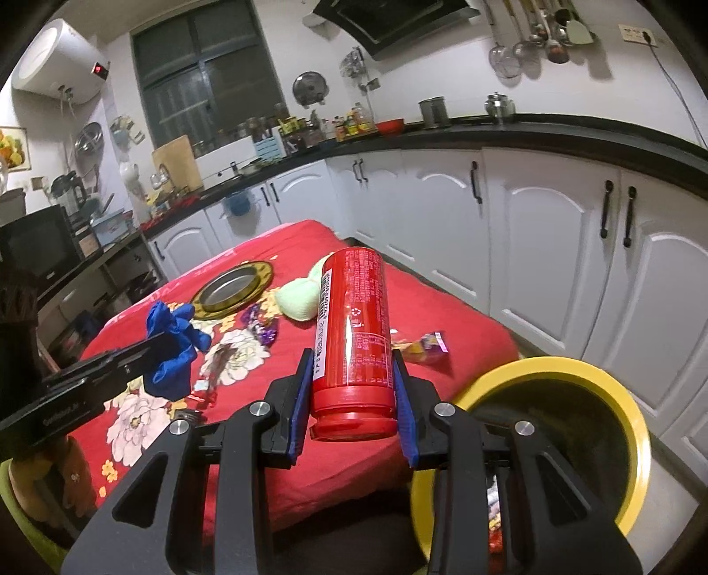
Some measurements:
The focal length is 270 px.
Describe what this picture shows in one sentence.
A black gripper holds a red cylindrical container upside down in a kitchen, with a table covered by a red floral cloth, a yellow-rimmed bin and white cabinets behind it.
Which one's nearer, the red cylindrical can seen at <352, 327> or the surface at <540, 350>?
The red cylindrical can seen at <352, 327>.
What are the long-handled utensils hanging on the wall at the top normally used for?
They are used for stirring, scooping and serving food while cooking.
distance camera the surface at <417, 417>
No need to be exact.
Approximately 3 inches.
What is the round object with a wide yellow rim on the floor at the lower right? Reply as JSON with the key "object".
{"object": "trash bin"}
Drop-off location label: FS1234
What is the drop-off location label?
FS1234
